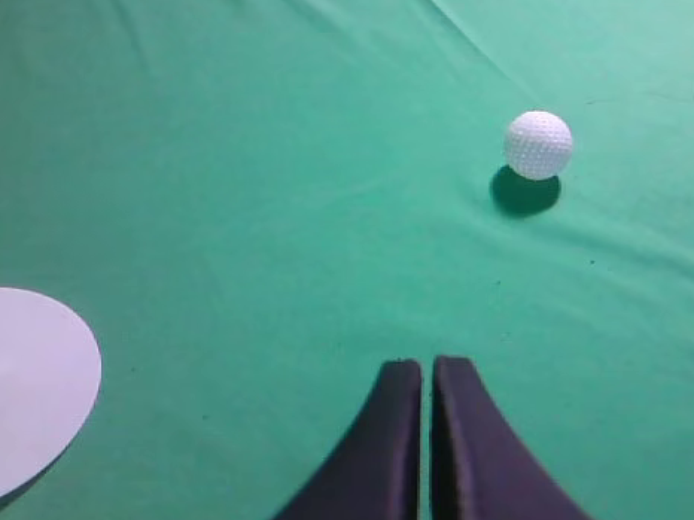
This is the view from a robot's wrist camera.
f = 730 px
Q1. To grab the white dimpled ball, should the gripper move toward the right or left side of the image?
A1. right

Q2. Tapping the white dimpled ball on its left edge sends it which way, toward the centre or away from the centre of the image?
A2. away from the centre

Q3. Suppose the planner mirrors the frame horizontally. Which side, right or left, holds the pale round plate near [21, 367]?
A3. right

